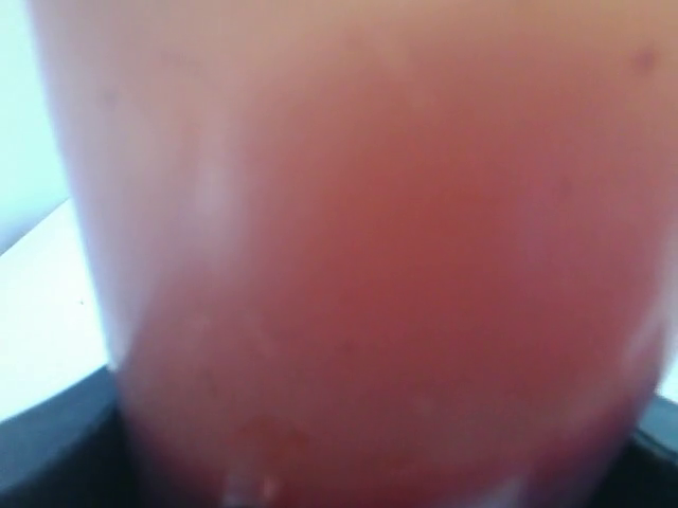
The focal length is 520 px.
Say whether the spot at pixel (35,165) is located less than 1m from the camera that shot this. yes
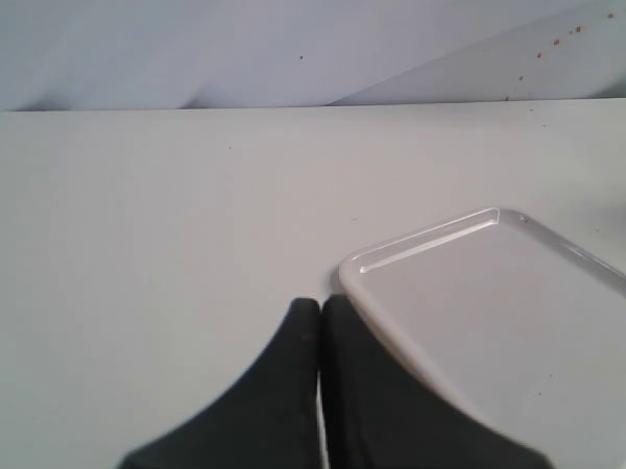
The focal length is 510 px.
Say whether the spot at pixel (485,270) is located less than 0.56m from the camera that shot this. yes
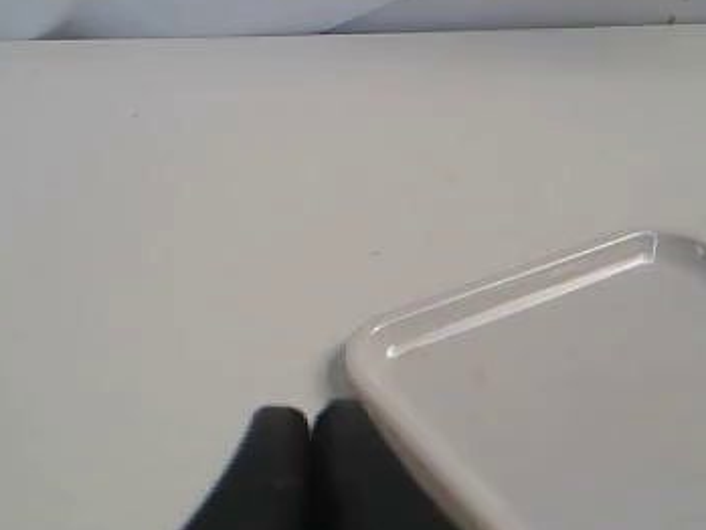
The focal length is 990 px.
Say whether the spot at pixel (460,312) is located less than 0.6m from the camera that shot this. yes
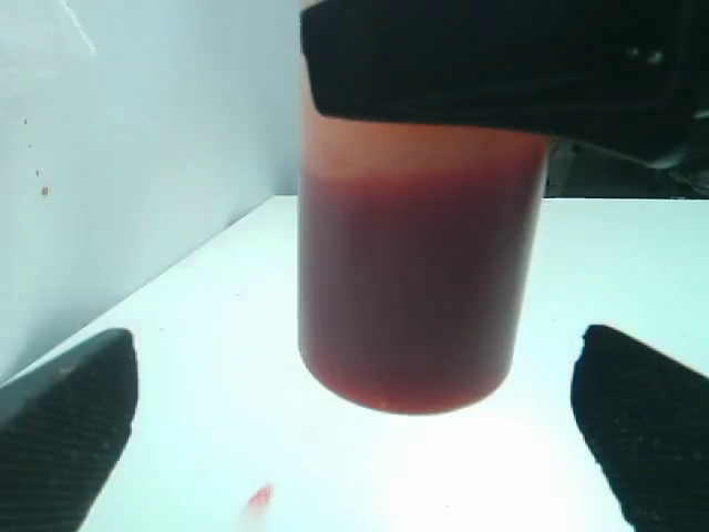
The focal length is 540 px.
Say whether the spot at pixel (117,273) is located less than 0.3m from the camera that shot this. no
